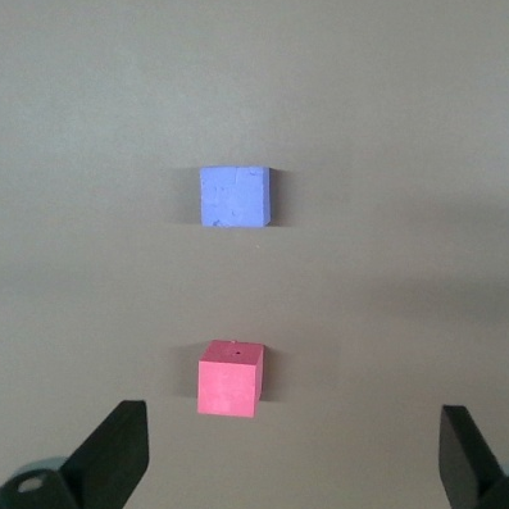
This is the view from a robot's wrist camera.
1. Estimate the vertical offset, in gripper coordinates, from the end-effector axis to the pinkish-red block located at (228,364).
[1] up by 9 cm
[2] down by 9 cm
2
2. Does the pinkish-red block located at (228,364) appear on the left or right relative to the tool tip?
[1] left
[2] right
1
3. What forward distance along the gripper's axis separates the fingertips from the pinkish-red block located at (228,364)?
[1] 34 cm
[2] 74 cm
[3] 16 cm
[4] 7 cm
1
